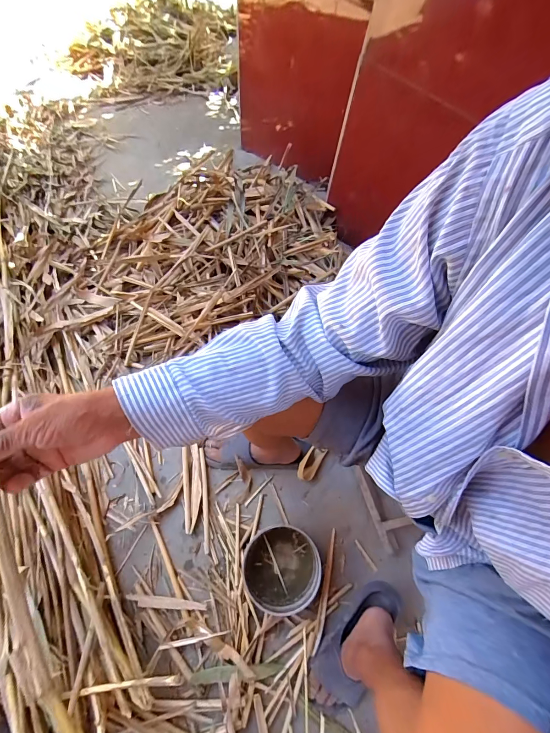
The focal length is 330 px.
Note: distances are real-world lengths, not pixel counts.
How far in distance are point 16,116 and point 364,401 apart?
7.443 ft

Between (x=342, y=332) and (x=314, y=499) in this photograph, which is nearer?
(x=342, y=332)

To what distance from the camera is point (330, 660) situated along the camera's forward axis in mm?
663

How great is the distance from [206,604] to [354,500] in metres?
0.402

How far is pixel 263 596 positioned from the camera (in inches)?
27.98

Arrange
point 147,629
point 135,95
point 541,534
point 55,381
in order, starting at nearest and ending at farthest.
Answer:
point 541,534 < point 147,629 < point 55,381 < point 135,95

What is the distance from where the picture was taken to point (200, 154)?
1517 millimetres

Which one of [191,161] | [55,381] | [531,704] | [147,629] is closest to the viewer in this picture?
[531,704]

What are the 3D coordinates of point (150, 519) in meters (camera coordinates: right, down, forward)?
(-0.280, 0.344, 0.741)

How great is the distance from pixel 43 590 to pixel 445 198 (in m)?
0.903

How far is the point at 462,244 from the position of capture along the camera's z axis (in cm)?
22.2

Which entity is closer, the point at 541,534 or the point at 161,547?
the point at 541,534

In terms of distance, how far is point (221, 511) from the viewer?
2.581 feet

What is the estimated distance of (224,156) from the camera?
145.7 cm

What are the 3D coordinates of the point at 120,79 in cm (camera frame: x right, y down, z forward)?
(-86.9, -161.5, 185.6)

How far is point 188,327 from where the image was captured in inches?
36.66

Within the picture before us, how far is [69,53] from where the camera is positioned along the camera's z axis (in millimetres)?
1936

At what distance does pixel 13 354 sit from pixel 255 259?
697 millimetres

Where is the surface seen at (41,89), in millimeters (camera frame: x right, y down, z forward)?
(-1380, -1634, 1943)

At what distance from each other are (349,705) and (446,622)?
0.441 metres

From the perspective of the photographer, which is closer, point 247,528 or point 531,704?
point 531,704

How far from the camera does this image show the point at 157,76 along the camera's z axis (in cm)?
182.9

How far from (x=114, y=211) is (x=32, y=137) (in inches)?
31.49
